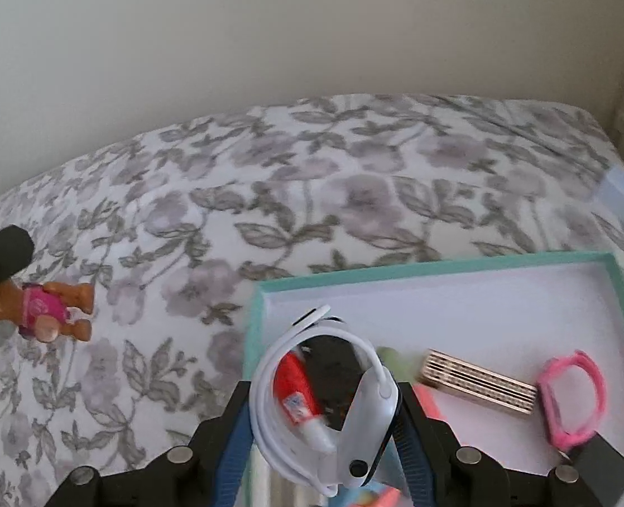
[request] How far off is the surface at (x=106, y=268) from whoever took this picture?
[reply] 33.9 cm.
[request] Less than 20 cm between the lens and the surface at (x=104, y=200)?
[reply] No.
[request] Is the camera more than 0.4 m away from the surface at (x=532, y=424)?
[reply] No.
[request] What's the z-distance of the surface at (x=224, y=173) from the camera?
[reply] 37.8 cm.
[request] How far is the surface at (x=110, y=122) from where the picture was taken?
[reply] 50.5 cm.
